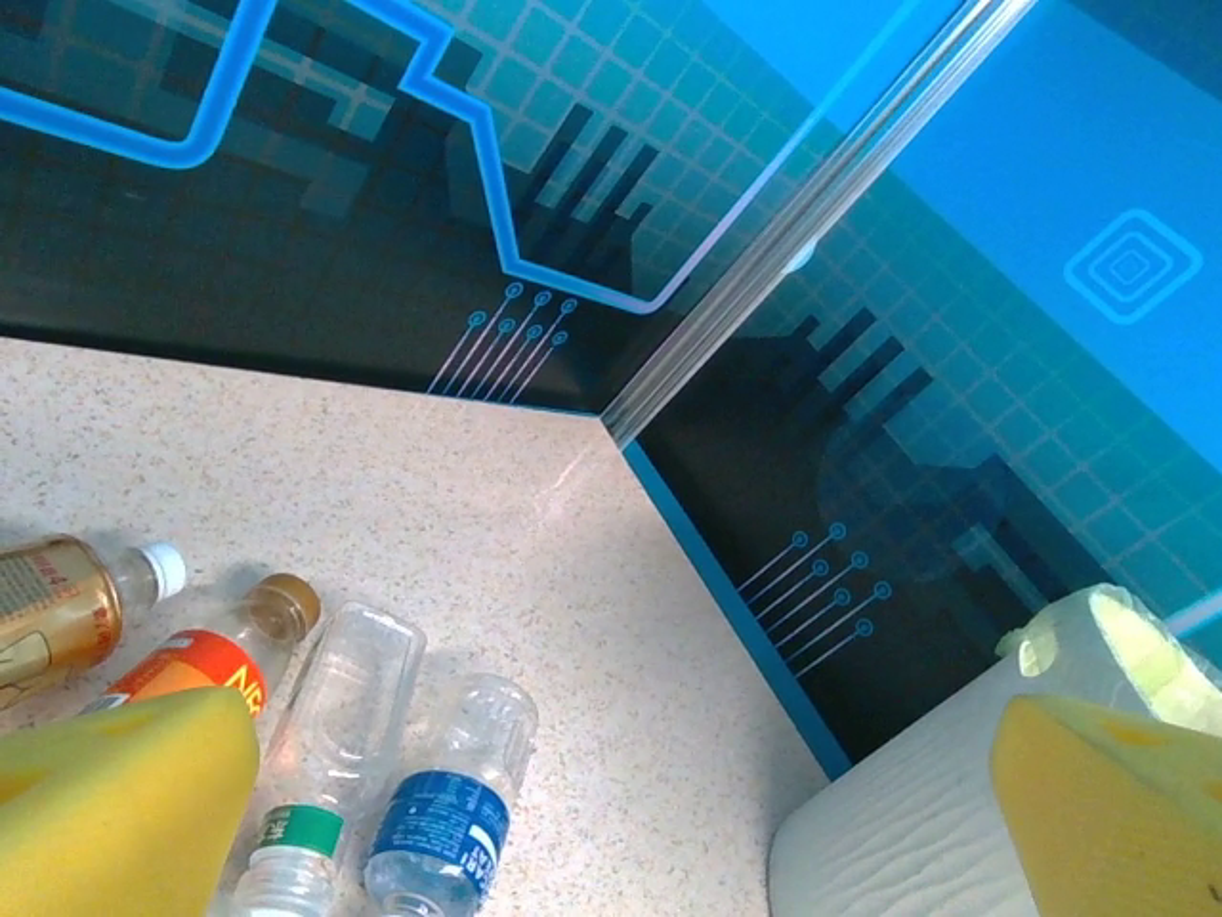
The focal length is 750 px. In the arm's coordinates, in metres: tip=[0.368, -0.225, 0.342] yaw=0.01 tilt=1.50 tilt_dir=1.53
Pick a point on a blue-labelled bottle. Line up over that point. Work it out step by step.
Blue-labelled bottle: at (434, 854)
Spot straight below the gripper: below the image
Error right in the image ≈ 0.089 m
Error up in the image ≈ 0.134 m
Image right, in the arm's axes = (cos(yaw), sin(yaw)) = (cos(0.01), sin(0.01)) = (1.000, 0.010)
Image up, in the arm's axes = (-sin(yaw), cos(yaw)) = (-0.010, 1.000)
Move = error right * image right + error up * image up = 0.089 * (1.000, 0.010) + 0.134 * (-0.010, 1.000) = (0.088, 0.135) m
New position = tip + move = (0.368, -0.225) + (0.088, 0.135) = (0.456, -0.090) m
Length of the move = sqrt(0.088^2 + 0.135^2) = 0.161 m
Already lined up (within 0.02 m)? 0.161 >= 0.02, so no
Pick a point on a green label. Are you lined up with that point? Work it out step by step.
Green label: at (291, 826)
Spot straight below the gripper: below the image
Error right in the image ≈ 0.025 m
Error up in the image ≈ 0.131 m
Image right, in the arm's axes = (cos(yaw), sin(yaw)) = (cos(0.01), sin(0.01)) = (1.000, 0.010)
Image up, in the arm's axes = (-sin(yaw), cos(yaw)) = (-0.010, 1.000)
Move = error right * image right + error up * image up = 0.025 * (1.000, 0.010) + 0.131 * (-0.010, 1.000) = (0.024, 0.131) m
New position = tip + move = (0.368, -0.225) + (0.024, 0.131) = (0.392, -0.094) m
Length of the move = sqrt(0.024^2 + 0.131^2) = 0.133 m
Lined up (within 0.02 m)? 0.133 >= 0.02, so no
